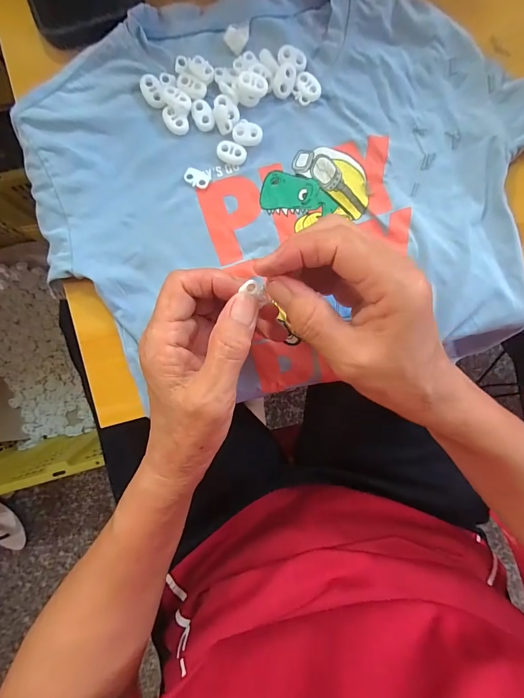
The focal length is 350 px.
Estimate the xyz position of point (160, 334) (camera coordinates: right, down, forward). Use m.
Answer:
(-0.057, -0.008, 0.199)

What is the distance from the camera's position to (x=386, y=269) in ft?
0.562

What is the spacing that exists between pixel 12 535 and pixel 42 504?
73 millimetres

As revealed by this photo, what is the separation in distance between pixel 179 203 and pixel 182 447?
18.1 cm

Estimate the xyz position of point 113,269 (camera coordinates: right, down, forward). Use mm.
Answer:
(-108, -58, 257)

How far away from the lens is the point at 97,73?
262 mm

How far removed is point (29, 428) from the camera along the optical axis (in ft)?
2.449

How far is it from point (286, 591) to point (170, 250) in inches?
10.97

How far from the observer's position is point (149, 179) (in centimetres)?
26.7

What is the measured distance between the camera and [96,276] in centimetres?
25.2

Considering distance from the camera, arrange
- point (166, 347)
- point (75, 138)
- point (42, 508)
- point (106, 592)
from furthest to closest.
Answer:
1. point (42, 508)
2. point (75, 138)
3. point (106, 592)
4. point (166, 347)

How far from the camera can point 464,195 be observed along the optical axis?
27.9cm

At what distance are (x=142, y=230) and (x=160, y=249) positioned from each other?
0.064 ft

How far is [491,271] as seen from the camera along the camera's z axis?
0.909ft

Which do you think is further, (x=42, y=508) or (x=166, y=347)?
(x=42, y=508)

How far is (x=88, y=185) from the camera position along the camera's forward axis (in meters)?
0.262

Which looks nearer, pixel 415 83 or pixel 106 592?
pixel 106 592

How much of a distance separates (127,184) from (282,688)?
33.5 cm

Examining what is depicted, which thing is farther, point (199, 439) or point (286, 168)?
point (286, 168)

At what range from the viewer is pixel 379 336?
0.181 m

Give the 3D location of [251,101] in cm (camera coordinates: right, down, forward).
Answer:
(-0.8, -18.9, 26.9)

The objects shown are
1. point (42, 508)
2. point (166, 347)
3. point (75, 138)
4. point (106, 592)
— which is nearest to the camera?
point (166, 347)

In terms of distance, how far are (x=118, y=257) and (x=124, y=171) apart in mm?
67
